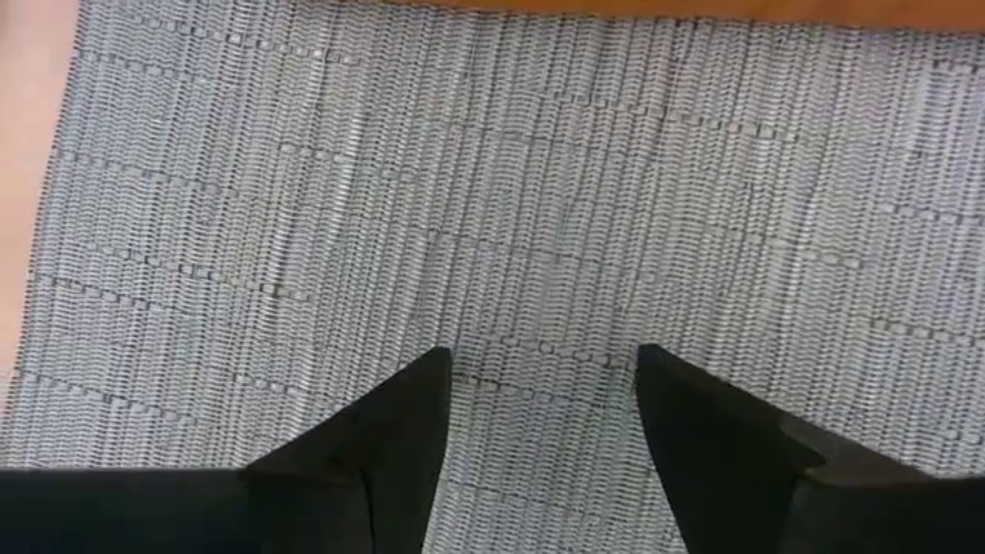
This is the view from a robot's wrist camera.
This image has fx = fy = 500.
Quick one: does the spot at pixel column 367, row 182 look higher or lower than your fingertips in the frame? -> higher
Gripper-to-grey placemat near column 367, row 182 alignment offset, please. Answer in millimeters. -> 38 mm to the left; 37 mm up
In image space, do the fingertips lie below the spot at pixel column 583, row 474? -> no
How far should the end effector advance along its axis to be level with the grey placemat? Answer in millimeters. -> ~12 mm
